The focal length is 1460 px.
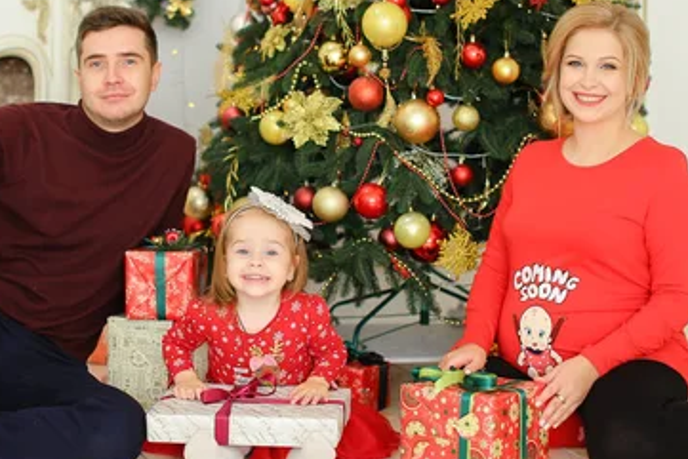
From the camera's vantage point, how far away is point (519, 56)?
352 centimetres

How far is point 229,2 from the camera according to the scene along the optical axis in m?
5.54

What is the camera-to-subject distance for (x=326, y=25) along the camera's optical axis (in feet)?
11.5

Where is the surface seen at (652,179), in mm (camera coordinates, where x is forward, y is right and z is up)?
(2877, 604, 98)

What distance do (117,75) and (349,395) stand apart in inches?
30.8

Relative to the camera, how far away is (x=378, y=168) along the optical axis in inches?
137

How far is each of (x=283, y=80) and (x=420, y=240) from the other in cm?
53

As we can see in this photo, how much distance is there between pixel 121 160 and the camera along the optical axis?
2940 mm

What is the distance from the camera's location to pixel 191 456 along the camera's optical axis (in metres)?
2.61

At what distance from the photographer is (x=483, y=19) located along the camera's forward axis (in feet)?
11.5

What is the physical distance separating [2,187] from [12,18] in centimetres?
247

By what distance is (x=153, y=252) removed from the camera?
2880 mm

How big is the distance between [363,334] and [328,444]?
179 cm

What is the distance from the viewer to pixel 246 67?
371 centimetres

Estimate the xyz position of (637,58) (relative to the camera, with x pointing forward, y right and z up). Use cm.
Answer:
(295, 59, 35)

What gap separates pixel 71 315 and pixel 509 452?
909mm

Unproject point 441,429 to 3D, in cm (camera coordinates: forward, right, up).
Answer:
(272, 18, -37)

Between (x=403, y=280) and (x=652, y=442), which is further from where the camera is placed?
(x=403, y=280)

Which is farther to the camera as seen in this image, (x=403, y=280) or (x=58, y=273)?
(x=403, y=280)

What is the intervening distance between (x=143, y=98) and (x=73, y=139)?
165 mm

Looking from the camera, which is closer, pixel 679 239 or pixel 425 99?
pixel 679 239
